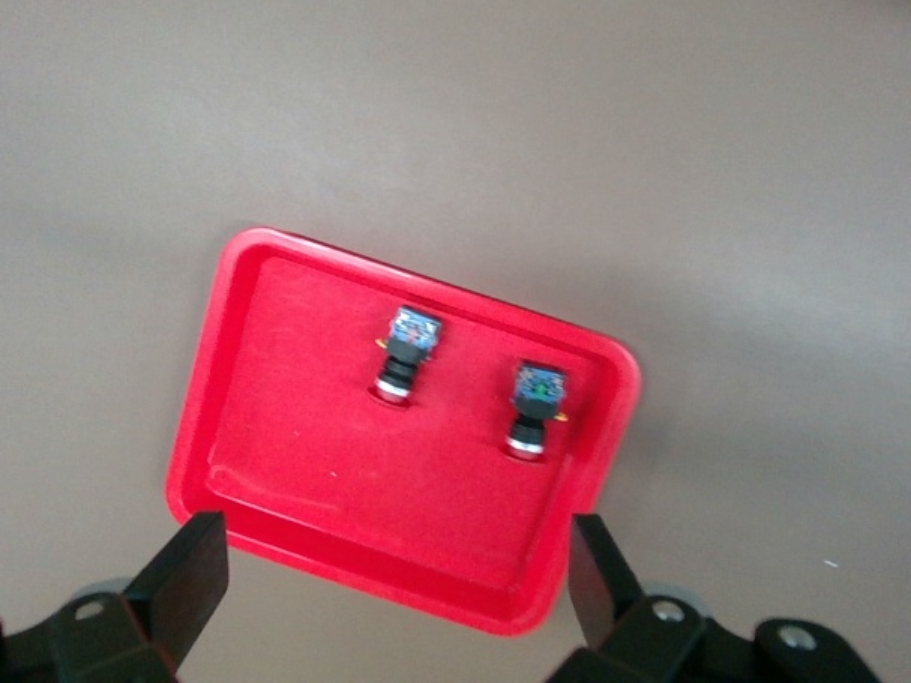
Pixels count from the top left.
Question: How far ahead along the tool axis is the red tray located at (x=402, y=503) from the TCP (m)? A rough figure will do. Leave out the unit.
Answer: 0.32

